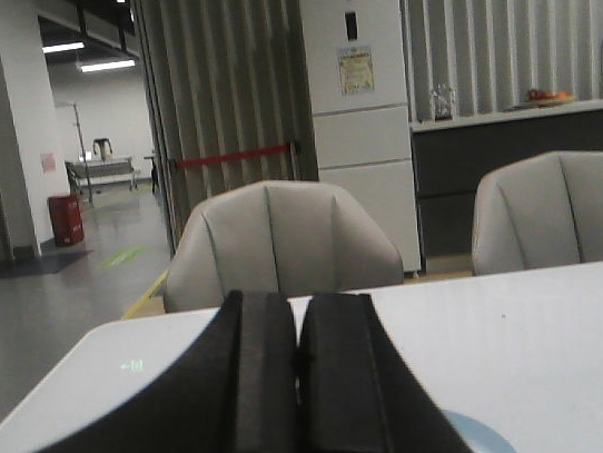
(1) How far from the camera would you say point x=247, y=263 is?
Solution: 120.0 cm
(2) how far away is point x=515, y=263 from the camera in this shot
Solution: 107.2 cm
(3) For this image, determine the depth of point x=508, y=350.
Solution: 65.3 cm
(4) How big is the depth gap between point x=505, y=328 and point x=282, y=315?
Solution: 60.5 cm
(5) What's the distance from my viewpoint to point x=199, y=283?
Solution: 111.0 cm
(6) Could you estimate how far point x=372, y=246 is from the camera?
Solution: 114.1 cm
